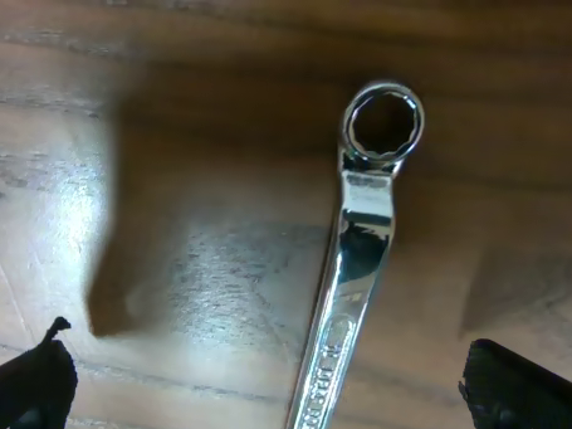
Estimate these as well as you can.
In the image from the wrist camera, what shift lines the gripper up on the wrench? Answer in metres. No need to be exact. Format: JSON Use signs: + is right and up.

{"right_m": 0.02, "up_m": 0.04}

